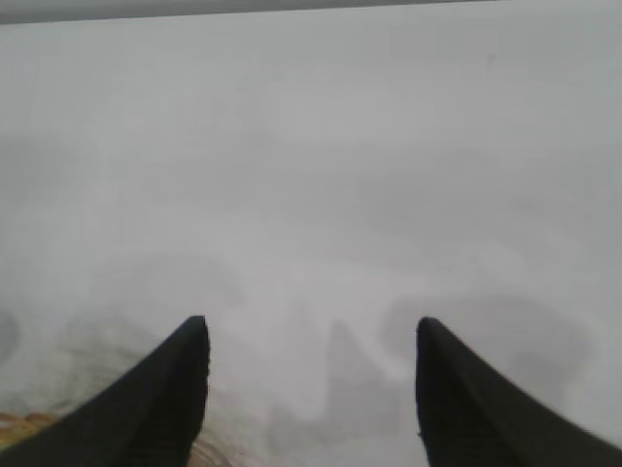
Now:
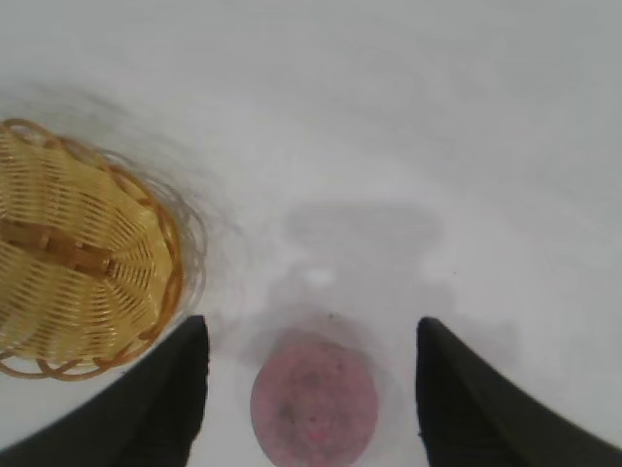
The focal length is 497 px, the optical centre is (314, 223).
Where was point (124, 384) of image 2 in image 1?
on the gripper
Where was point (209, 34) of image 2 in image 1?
[238, 260]
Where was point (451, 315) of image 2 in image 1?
out of view
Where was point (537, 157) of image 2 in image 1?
out of view
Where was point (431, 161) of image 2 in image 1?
[522, 359]
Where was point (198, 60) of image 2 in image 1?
[230, 290]
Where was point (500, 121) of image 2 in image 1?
[596, 292]
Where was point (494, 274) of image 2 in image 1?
out of view
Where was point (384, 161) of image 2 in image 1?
hidden
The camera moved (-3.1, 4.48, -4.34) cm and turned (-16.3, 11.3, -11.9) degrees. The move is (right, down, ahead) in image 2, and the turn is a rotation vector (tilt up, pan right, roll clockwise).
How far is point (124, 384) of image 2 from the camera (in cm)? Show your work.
In image 1: it moves with the camera, so can't triangulate
Estimated depth ≈ 8.8 cm
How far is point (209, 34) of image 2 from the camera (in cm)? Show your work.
In image 1: (238, 260)
Lens distortion: small
Without the rotation = (238, 260) rotated by (16.3, -11.3, 11.9) degrees = (139, 87)
Disparity in x = 139 - 209 = -70 px
Pixels from centre = 139 - 314 = -175 px
Depth = (focal length * move right - pixels from centre * move ahead) / disparity = (497 * (-3.1) - (-175) * (-4.34)) / (-70) = (-1540.7 - 759.5) / (-70) = -2300.2 / (-70) = 32.9 cm
